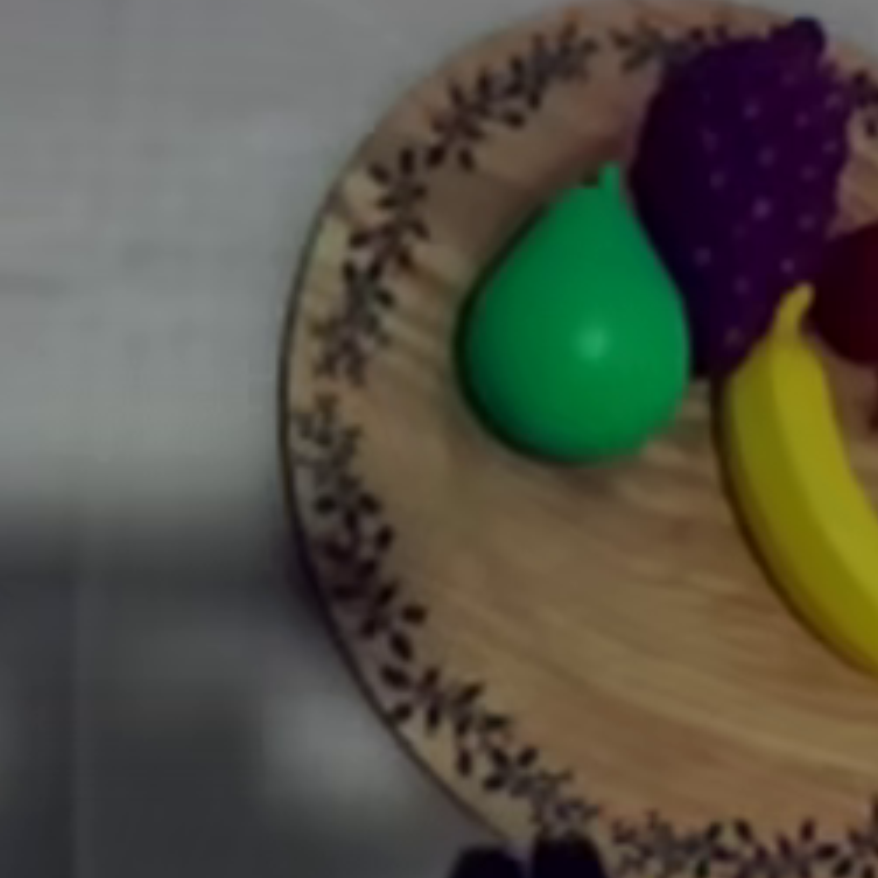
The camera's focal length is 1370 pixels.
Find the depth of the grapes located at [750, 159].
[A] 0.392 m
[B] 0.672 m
[A]
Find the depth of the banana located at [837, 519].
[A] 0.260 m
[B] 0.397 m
[B]
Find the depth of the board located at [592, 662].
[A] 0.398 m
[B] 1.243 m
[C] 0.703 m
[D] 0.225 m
[A]
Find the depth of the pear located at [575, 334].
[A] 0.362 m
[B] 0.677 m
[A]
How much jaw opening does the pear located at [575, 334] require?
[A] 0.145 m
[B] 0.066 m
[B]
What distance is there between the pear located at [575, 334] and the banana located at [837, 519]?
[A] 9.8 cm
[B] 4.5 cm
[A]
